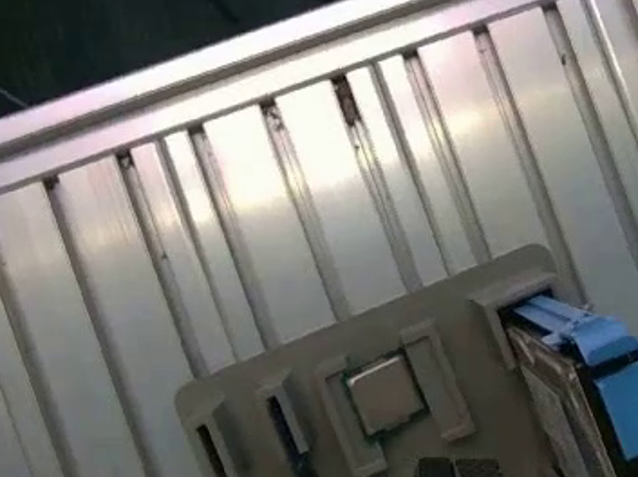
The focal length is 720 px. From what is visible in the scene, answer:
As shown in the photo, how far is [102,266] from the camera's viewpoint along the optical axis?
0.389m

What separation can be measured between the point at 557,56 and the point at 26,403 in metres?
0.332

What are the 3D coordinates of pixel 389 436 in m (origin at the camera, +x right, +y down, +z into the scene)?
(0.036, 0.101, 0.366)

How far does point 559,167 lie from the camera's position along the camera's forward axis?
0.368 metres

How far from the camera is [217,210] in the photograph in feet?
1.268

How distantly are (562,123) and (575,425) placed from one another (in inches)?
7.18

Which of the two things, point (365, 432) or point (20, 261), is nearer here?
point (365, 432)

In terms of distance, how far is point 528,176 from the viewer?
0.372 metres

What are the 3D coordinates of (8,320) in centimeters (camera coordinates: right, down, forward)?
(-16.0, 4.2, 39.3)

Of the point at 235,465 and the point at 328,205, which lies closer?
the point at 235,465

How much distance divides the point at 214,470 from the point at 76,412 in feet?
0.279

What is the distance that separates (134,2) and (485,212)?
1034mm

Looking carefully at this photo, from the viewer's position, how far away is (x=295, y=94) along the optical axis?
0.380m

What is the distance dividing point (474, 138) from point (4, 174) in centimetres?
24.6

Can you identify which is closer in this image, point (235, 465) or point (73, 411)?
point (235, 465)

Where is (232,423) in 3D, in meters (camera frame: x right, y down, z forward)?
(-0.043, 0.093, 0.371)

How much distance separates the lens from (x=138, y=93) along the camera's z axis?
38.6cm

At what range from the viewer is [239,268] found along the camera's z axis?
385mm

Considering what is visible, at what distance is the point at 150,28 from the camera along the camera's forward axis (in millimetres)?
1242

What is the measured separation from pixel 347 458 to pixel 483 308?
0.103 meters

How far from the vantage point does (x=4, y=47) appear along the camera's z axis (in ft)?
4.158
